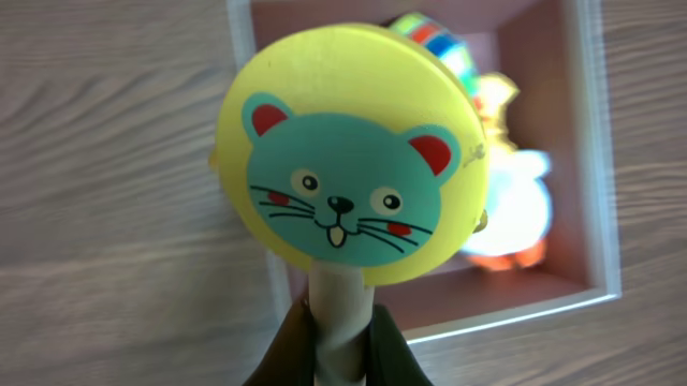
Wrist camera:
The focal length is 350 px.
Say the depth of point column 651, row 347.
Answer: 12.5 inches.
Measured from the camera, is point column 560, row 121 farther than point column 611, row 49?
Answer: No.
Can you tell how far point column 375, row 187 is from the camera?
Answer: 2.6 inches.
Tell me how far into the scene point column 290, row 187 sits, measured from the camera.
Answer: 2.7 inches.
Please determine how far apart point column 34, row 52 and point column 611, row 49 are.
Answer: 17.5 inches.
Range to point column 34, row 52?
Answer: 9.2 inches.
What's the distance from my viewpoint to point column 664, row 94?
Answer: 12.0 inches.
